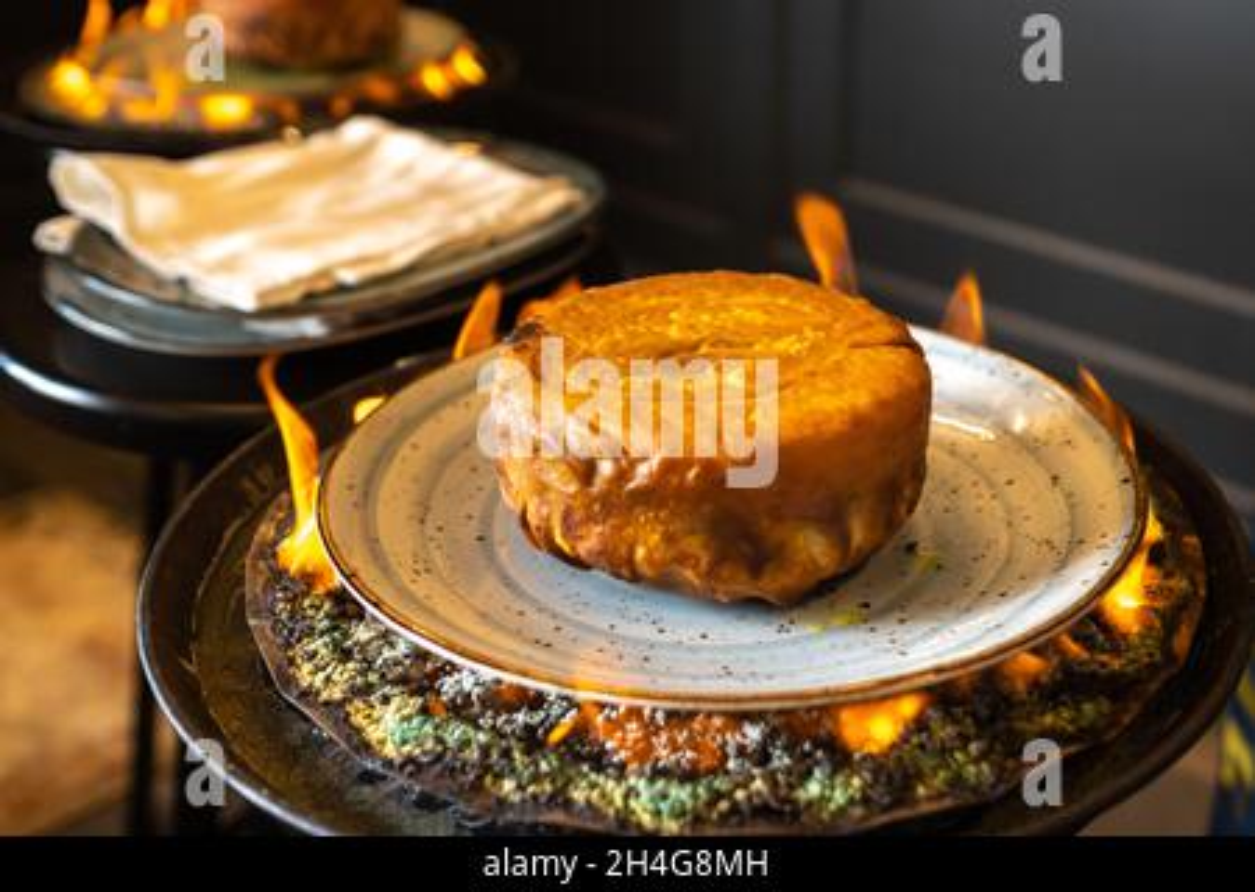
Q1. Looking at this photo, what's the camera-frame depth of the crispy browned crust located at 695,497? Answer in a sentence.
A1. From the viewpoint of this photo, the crispy browned crust located at 695,497 is 82.6 cm away.

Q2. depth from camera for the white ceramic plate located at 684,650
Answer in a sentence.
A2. The estimated depth of the white ceramic plate located at 684,650 from the camera is 82.5 cm.

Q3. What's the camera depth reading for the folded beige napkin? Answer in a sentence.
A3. The depth at the folded beige napkin is 124.1 cm.

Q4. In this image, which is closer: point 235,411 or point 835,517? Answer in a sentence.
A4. Of the two, point 235,411 and point 835,517, the one nearest the camera is point 835,517.

